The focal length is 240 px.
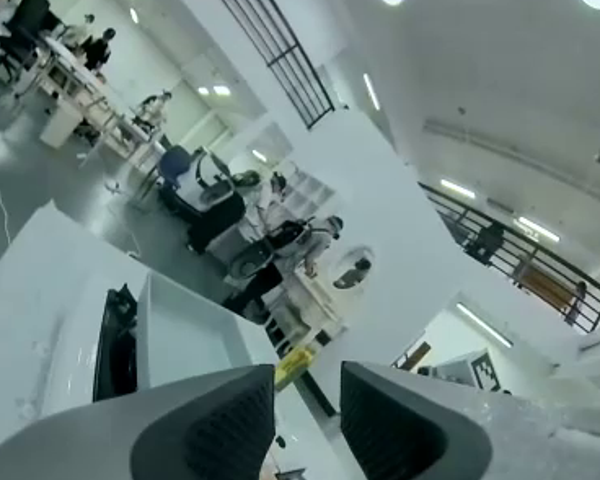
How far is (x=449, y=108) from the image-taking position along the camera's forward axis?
14.831 feet

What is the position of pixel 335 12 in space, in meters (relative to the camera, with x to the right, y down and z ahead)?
(0.656, -4.606, 3.881)

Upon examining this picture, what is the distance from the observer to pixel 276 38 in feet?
12.218

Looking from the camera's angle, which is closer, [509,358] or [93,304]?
[93,304]

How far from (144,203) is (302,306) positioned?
236.1 cm

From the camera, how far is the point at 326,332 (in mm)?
2477

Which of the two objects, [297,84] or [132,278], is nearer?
[132,278]

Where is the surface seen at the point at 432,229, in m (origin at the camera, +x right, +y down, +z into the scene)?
(1.539, -0.124, 2.628)

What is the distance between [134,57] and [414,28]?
17.218 feet

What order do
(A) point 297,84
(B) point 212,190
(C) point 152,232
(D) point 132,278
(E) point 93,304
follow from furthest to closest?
(A) point 297,84, (B) point 212,190, (C) point 152,232, (D) point 132,278, (E) point 93,304

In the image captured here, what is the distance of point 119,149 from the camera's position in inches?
138.49

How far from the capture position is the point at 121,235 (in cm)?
194.5

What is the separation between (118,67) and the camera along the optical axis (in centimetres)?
328.7

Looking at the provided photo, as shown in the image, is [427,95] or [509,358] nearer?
[509,358]

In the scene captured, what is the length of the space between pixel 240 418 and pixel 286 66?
522.6cm

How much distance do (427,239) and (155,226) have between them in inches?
124.27

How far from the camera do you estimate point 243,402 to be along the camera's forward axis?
81 millimetres

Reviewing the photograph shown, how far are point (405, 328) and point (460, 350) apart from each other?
6.646ft

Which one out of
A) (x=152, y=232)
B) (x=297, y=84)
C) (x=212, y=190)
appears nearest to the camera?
(x=152, y=232)

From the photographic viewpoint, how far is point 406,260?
2.595 metres

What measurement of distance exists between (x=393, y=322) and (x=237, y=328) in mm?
2372

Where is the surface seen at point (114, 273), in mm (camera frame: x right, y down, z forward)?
(-368, 66, 426)

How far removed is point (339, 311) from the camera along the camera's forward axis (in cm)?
261.8
